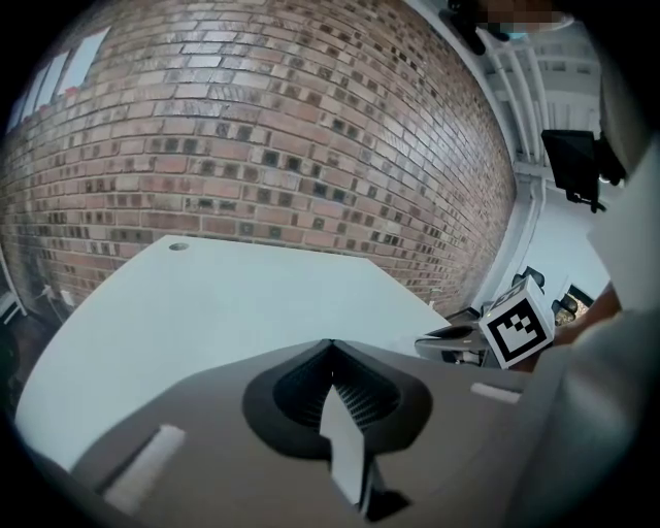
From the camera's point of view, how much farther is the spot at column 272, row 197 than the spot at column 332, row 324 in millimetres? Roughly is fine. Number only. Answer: 210
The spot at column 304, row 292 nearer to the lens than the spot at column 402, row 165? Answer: yes
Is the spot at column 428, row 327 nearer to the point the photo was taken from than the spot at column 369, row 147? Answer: yes
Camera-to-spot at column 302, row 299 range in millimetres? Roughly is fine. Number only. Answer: 306
